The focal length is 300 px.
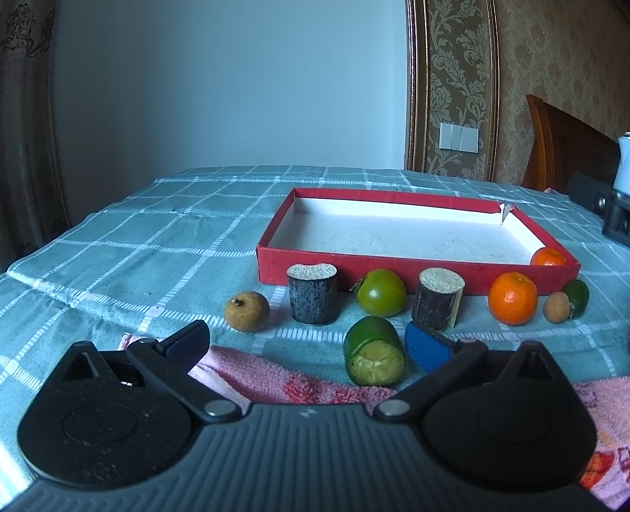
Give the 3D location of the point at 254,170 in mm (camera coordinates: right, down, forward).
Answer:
(-145, -207, 686)

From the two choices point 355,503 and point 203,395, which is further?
point 203,395

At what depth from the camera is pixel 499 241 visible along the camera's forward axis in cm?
33.1

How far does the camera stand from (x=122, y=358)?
8.1cm

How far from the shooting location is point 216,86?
2.559ft

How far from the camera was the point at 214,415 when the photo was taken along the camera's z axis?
5.7cm

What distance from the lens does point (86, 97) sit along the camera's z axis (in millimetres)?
673

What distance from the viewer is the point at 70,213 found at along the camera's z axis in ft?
2.701

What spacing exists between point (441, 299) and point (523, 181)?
125.4 centimetres

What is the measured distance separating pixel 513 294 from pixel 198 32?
1.028 metres

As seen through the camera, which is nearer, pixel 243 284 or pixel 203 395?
pixel 203 395

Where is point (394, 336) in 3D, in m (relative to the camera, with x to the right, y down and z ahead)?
(0.042, 0.043, 0.151)

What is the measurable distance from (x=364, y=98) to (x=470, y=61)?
1.433 feet

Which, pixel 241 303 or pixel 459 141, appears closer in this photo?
pixel 241 303

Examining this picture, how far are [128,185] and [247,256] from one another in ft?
2.741

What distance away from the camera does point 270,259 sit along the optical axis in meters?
0.230

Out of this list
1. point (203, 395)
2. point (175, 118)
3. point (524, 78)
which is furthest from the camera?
point (524, 78)

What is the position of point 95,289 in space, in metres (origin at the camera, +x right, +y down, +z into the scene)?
(-0.204, 0.032, 0.220)

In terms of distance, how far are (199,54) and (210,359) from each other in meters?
0.944

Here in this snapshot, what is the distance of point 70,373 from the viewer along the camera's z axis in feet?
0.202

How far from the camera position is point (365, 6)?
2.328 ft

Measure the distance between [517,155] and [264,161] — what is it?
1061 millimetres

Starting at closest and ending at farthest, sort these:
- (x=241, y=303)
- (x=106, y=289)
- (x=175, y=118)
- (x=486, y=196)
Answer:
(x=241, y=303) → (x=106, y=289) → (x=486, y=196) → (x=175, y=118)
